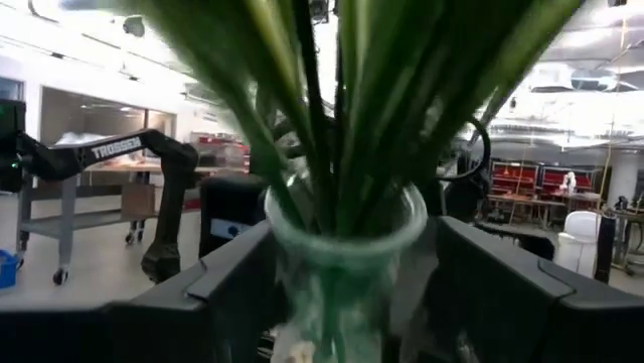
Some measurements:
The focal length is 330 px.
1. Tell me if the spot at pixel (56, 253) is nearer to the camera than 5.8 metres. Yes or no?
yes
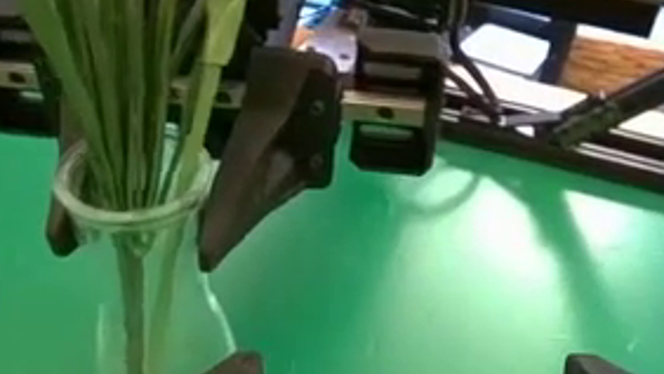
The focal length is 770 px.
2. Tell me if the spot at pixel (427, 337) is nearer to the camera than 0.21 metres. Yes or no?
no
